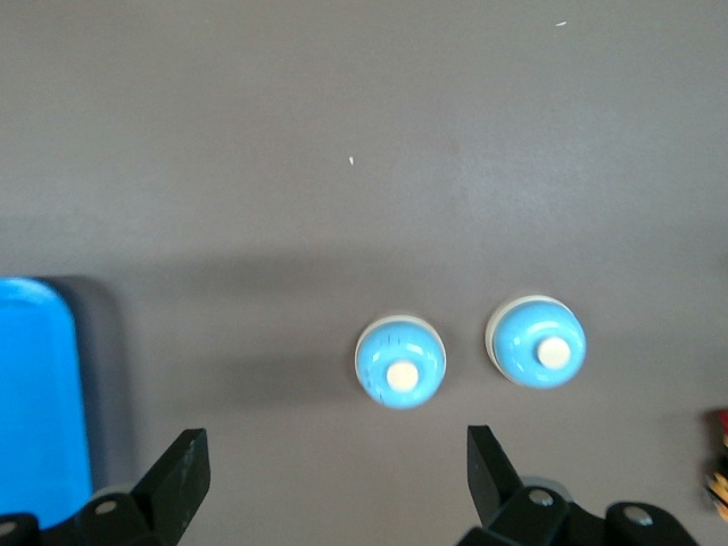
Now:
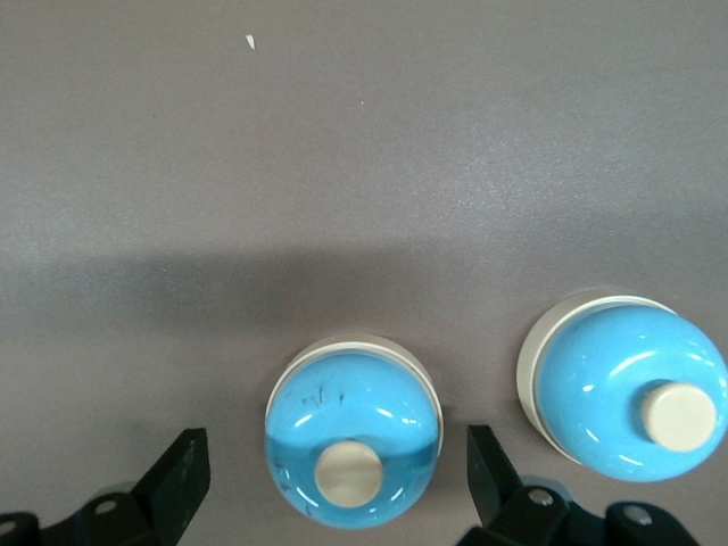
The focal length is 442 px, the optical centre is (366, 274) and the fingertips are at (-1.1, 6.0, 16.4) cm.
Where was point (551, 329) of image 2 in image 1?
[501, 314]
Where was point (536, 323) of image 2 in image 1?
[495, 310]
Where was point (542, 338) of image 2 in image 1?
[497, 319]
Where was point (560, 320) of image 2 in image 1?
[506, 308]
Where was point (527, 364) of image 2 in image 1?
[489, 332]
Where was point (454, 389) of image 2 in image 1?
[452, 344]
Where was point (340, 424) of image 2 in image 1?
[398, 355]
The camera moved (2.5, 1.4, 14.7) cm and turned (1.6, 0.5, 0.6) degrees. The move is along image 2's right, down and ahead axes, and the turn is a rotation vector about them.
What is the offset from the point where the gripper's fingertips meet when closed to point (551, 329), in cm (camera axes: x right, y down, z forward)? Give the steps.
Match in image 1: (501, 314)
Lens distortion: small
Corrected for the turn = (501, 314) rotated by (-1.6, -0.5, -0.6) degrees = (498, 325)
Parallax in x = 498 - 551 = -53 px
Pixels from centre = 498 - 366 = 132 px
Depth = (focal length * move right - pixels from centre * move ahead) / parallax = (442 * 2.5 - 132 * 14.7) / (-53) = (1105 - 1940.4) / (-53) = -835.4 / (-53) = 15.8 cm
Right of the camera = (x - centre x) * depth / focal length = (551 - 366) * 15.8 / 442 = 6.6 cm
Down from the camera = (y - centre y) * depth / focal length = (329 - 274) * 15.8 / 442 = 2.0 cm
Offset = (right, down, depth) - fingertips = (6.6, 2.0, 15.8) - (-1.1, 6.0, 16.4) = (7.7, -4.0, -0.6) cm
If I closed now, would that point be between the fingertips? no
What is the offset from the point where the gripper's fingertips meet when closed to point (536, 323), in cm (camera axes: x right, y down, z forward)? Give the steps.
Match in image 1: (495, 310)
Lens distortion: small
Corrected for the turn = (495, 310) rotated by (-1.6, -0.5, -0.6) degrees = (492, 321)
Parallax in x = 492 - 536 = -44 px
Pixels from centre = 492 - 366 = 126 px
Depth = (focal length * move right - pixels from centre * move ahead) / parallax = (442 * 2.5 - 126 * 14.7) / (-44) = (1105 - 1852.2) / (-44) = -747.2 / (-44) = 17.0 cm
Right of the camera = (x - centre x) * depth / focal length = (536 - 366) * 17.0 / 442 = 6.5 cm
Down from the camera = (y - centre y) * depth / focal length = (323 - 274) * 17.0 / 442 = 1.9 cm
Offset = (right, down, depth) - fingertips = (6.5, 1.9, 17.0) - (-1.1, 6.0, 16.4) = (7.6, -4.1, 0.6) cm
If I closed now, would that point be between the fingertips? no
